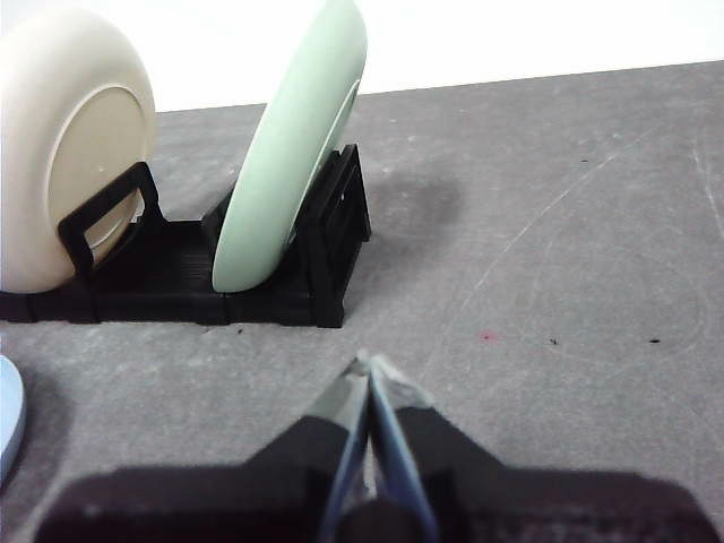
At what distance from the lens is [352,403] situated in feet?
0.331

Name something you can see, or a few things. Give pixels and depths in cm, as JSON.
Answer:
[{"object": "green plate", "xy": [289, 148], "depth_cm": 23.9}, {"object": "cream-white plate", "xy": [68, 136], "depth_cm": 31.0}]

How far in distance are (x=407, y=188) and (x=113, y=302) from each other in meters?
0.267

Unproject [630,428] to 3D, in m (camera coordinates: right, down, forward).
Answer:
(0.121, 0.074, 0.239)

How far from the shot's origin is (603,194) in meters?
0.419

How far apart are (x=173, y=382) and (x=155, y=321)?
0.070 meters

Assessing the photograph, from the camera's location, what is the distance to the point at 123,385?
0.311m

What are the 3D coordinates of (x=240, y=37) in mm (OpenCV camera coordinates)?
(-189, -337, 743)

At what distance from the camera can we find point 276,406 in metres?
0.281

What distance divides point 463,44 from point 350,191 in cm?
44.3

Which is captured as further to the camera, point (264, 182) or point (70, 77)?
point (70, 77)

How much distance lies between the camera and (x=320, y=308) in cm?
32.3

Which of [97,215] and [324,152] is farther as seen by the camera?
[97,215]

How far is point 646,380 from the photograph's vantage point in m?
0.261

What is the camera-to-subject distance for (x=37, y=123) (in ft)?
0.927

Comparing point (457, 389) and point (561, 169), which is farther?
point (561, 169)

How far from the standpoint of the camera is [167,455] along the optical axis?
0.264m

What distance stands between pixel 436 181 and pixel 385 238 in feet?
0.345
